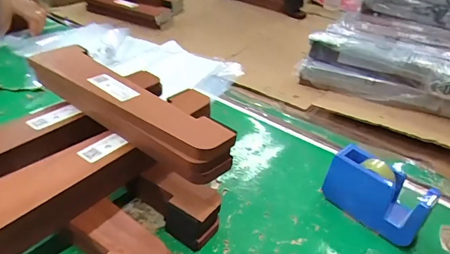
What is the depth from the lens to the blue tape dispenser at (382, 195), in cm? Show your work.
Edges: (328, 168), (426, 221)
Actual size across the line of sight ≈ 14.9 cm
Size in the image = √((426 − 328)² + (221 − 168)²) = 111 px
Focal length ≈ 350 px
Distance = focal length × actual size / size in the image = 350 × 14.9 / 111 = 47.0 cm
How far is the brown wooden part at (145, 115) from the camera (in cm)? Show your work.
Edges: (30, 58), (231, 166)
Actual size across the line of sight ≈ 30.4 cm
Size in the image = √((231 − 30)² + (166 − 58)²) = 228 px
Distance = focal length × actual size / size in the image = 350 × 30.4 / 228 = 46.7 cm
